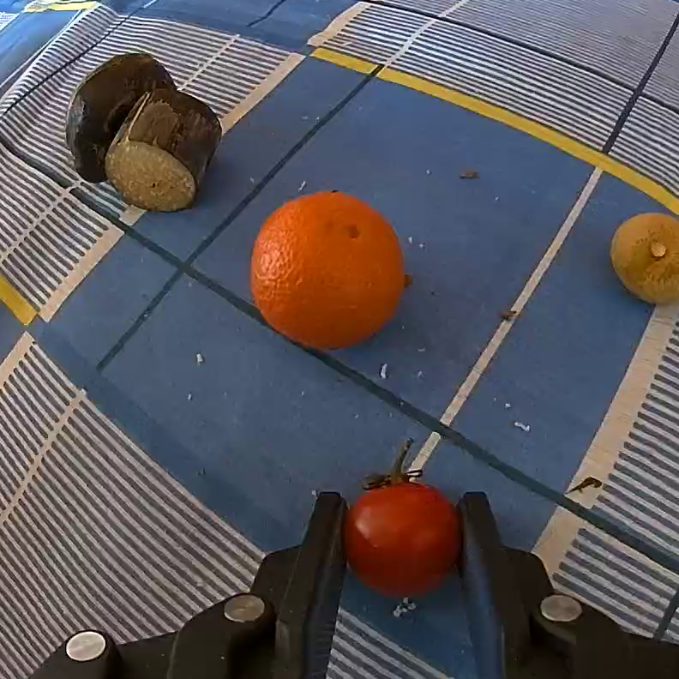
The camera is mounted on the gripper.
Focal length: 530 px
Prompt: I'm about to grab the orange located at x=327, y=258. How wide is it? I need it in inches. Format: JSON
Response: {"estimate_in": 1.4}

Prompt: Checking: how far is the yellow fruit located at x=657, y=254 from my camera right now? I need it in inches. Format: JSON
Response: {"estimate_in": 5.0}

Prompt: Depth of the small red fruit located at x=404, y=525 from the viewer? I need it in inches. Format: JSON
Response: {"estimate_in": 4.2}

